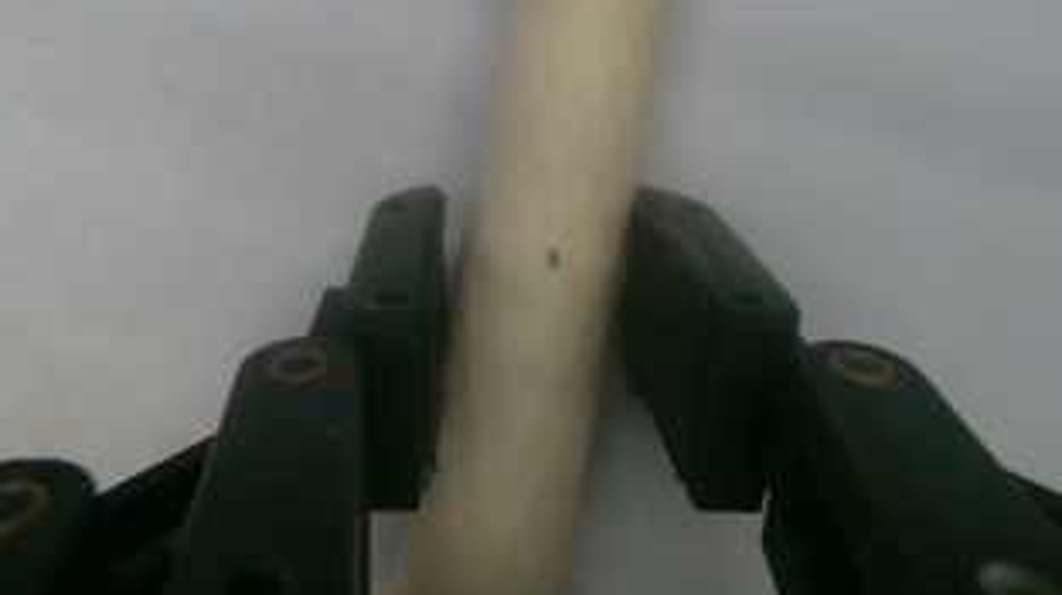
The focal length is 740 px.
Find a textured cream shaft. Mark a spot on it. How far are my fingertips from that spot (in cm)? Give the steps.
Where the fingertips would meet: pixel (533, 284), depth ≈ 11.2 cm
Textured cream shaft: pixel (488, 545), depth ≈ 8.0 cm
Forward = object depth − fingertip depth = 8.0 − 11.2 = -3.2 cm
Right of the fingertips ≈ -0.7 cm
Down from the fingertips ≈ 2.6 cm
Straight-line distance = √(forward² + right² + down²) = √((-3.2)² + (-0.7)² + 2.6²) = 4.2 cm
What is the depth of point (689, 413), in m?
0.076
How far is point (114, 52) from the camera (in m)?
0.119
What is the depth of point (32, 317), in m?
0.108
